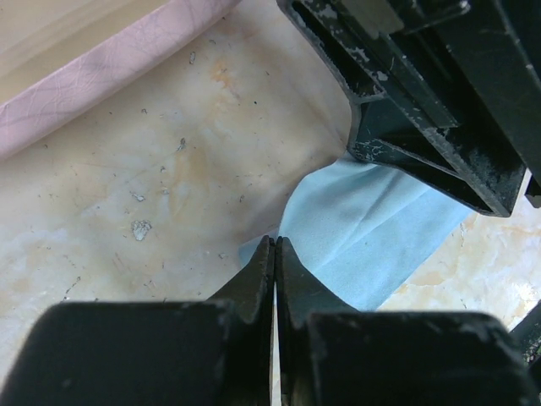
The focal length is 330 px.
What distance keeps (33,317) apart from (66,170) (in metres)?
0.064

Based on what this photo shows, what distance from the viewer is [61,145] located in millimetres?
144

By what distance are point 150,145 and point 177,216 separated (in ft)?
0.115

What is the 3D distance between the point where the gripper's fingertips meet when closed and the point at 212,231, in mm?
32

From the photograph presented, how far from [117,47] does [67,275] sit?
9.8cm

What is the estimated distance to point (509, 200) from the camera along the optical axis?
106mm

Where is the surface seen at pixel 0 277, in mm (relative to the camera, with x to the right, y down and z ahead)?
(-114, 31, 136)

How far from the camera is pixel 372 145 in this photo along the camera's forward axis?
0.143 metres

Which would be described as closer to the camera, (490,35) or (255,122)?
(490,35)

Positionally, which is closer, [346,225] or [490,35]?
[490,35]

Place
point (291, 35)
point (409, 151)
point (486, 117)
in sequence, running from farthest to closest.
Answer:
1. point (291, 35)
2. point (409, 151)
3. point (486, 117)

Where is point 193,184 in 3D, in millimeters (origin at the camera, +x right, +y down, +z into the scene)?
(-38, -9, 155)

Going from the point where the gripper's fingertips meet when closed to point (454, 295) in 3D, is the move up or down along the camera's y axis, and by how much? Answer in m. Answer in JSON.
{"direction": "down", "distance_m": 0.032}

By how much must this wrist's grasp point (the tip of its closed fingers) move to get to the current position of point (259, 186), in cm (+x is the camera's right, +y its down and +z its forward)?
(-0.8, -2.7, 1.3)

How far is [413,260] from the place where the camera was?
0.177 meters

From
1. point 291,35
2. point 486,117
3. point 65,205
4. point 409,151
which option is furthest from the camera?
point 291,35

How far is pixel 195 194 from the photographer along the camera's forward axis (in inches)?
6.10

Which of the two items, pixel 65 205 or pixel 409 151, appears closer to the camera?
pixel 409 151

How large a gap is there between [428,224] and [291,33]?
126 mm

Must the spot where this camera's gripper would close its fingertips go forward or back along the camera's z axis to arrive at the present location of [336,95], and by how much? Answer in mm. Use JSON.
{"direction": "forward", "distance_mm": 24}

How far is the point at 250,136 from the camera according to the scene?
162 millimetres

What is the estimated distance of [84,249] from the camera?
0.143m

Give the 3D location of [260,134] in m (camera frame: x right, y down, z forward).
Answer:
(-0.007, -0.034, 0.163)

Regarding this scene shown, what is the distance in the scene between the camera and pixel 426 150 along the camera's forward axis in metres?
0.115

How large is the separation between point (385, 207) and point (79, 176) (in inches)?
5.79

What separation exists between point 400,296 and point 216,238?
0.334 feet

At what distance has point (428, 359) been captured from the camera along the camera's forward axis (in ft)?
0.099
